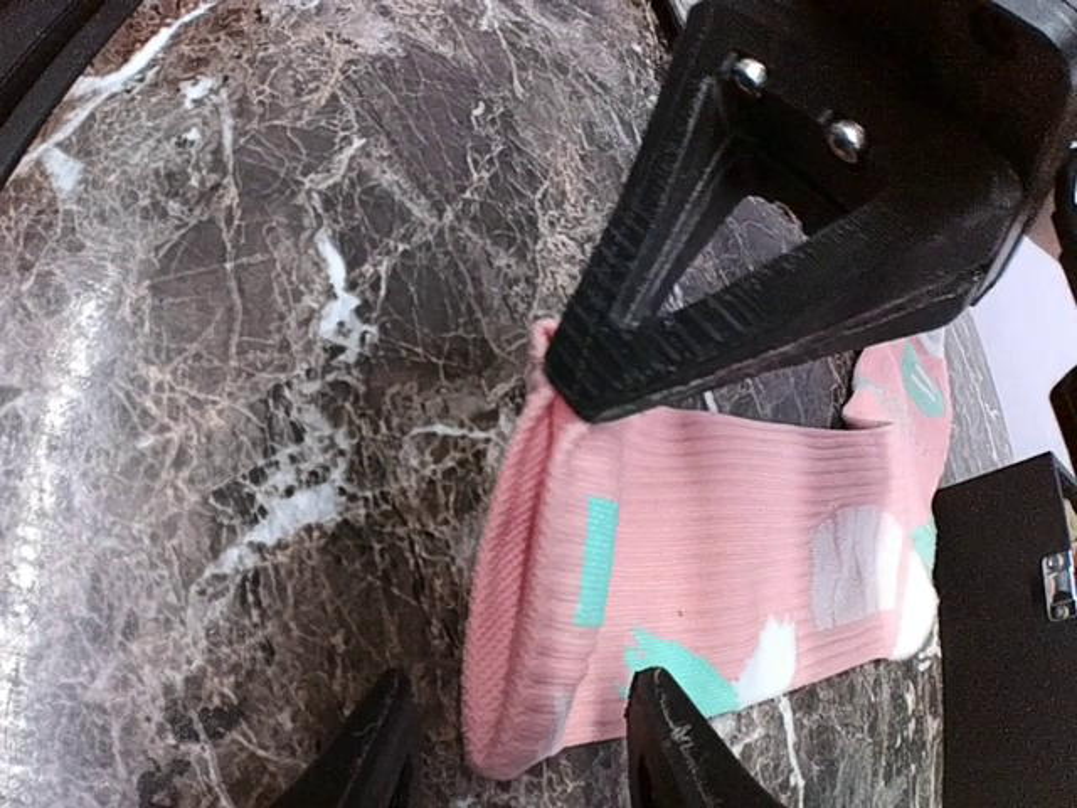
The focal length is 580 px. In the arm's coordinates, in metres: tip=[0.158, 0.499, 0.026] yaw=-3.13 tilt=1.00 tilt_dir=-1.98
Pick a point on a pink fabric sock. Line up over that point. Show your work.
Pink fabric sock: pixel (749, 556)
Spot straight below the gripper: (524, 698)
Offset right in the image ≈ 0.079 m
Offset up in the image ≈ 0.032 m
Image right, in the arm's axes = (cos(yaw), sin(yaw)) = (cos(-3.13), sin(-3.13)) = (-1.000, -0.012)
Image up, in the arm's axes = (-sin(yaw), cos(yaw)) = (0.012, -1.000)
Move = offset right · image right + offset up · image up = 0.079 · (-1.000, -0.012) + 0.032 · (0.012, -1.000) = (-0.079, -0.033) m
New position = tip + move = (0.158, 0.499) + (-0.079, -0.033) = (0.079, 0.466) m
Distance to move = √((-0.079)² + (-0.033)²) = 0.086 m
Lined up already (within 0.02 m)? 0.086 ≥ 0.02, so no
